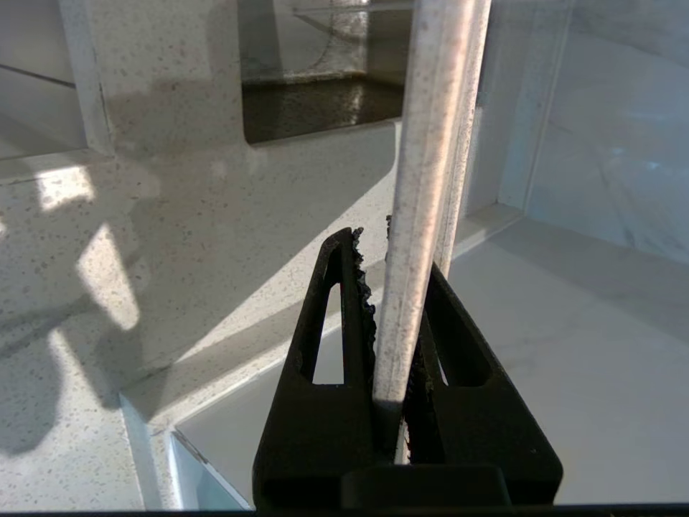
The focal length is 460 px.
please estimate depth for the point at [113, 50]
Answer in a sentence.
The picture puts the point at [113, 50] at a depth of 25.4 centimeters.
Is it the point at [493, 139] or the point at [258, 189] that's farther from the camera? Answer in a sentence.
Comparing the point at [493, 139] with the point at [258, 189], the object at greater depth is the point at [493, 139].
Need the farther of the point at [563, 303] and the point at [102, 136] from the camera. Answer in a sentence.
Given the point at [563, 303] and the point at [102, 136], the farther one from the lens is the point at [563, 303].
Distance of the point at [102, 136] relative to the point at [83, 301]? Reply in plain English.
Straight-line distance, the point at [83, 301] to the point at [102, 136]: 10.4 centimeters.
Using depth, how far is the point at [113, 50] from the point at [493, 139]? Answer in a sentence.
The real-world distance between the point at [113, 50] and the point at [493, 139] is approximately 53.2 centimeters.
how far is the point at [563, 303] from the point at [39, 334] in real life
Answer in a sentence.
The distance from the point at [39, 334] to the point at [563, 303] is 49.3 centimeters.
Find out if the point at [83, 301] is farther than 18 centimeters from the camera
Yes or no?
yes
